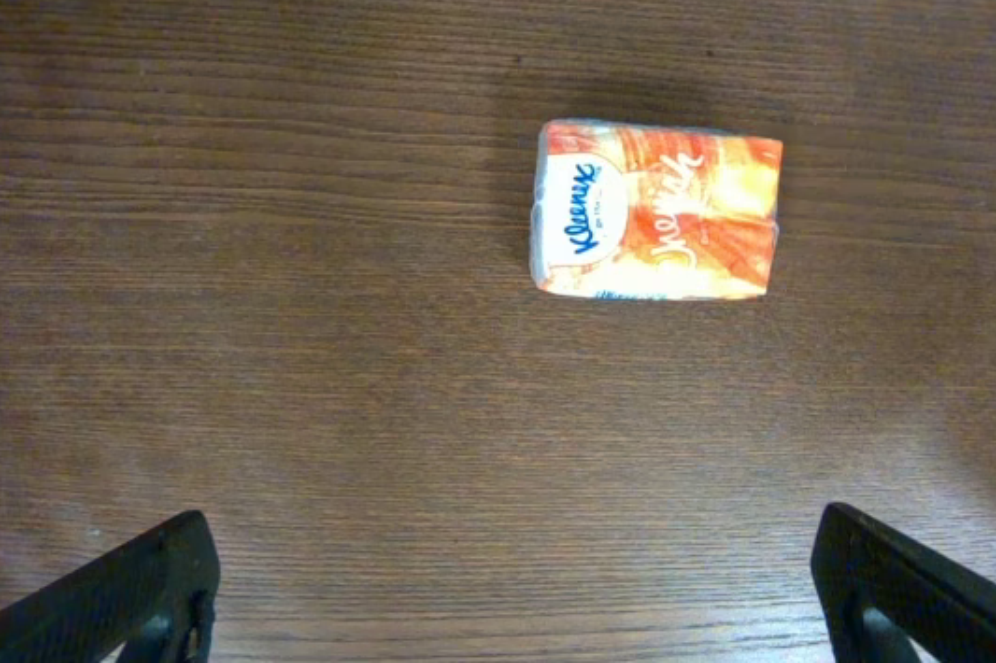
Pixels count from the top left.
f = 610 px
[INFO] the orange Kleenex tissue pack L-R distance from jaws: Right by 42 mm
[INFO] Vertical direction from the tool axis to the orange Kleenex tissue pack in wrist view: Up
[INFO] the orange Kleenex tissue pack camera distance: 188 mm
